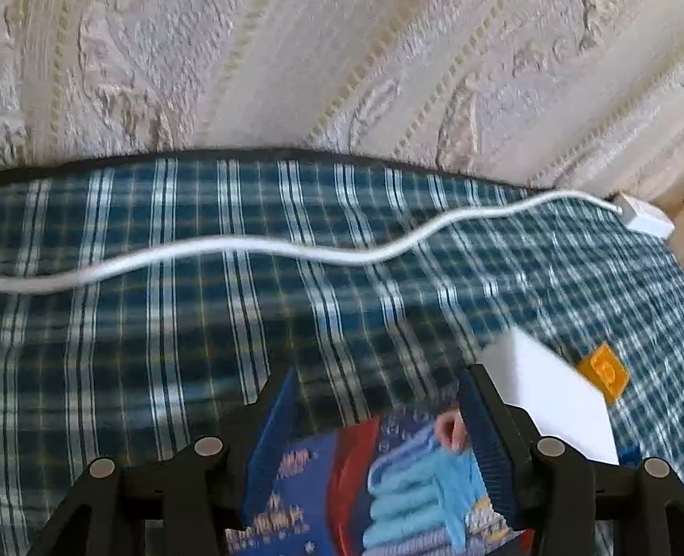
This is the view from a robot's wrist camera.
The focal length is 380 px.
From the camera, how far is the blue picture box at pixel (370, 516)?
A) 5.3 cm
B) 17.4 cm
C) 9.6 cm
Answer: C
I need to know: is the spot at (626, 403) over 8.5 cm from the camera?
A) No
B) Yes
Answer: B
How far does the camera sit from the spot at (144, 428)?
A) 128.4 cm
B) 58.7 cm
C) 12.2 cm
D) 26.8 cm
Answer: C
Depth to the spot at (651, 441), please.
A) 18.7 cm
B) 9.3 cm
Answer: A
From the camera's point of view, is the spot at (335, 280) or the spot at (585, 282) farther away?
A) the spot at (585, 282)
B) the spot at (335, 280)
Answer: A
